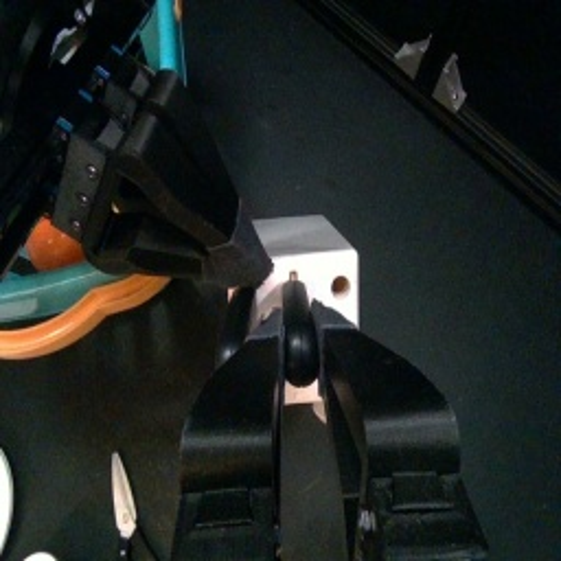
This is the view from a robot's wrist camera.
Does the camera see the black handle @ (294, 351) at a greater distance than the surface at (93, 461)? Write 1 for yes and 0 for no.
0
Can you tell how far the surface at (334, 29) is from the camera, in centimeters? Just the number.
39.7
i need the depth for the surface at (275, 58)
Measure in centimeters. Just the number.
39.6
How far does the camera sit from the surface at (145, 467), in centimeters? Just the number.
28.3
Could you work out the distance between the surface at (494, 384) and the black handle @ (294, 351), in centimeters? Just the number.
25.7
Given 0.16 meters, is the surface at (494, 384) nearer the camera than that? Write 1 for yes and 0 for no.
0
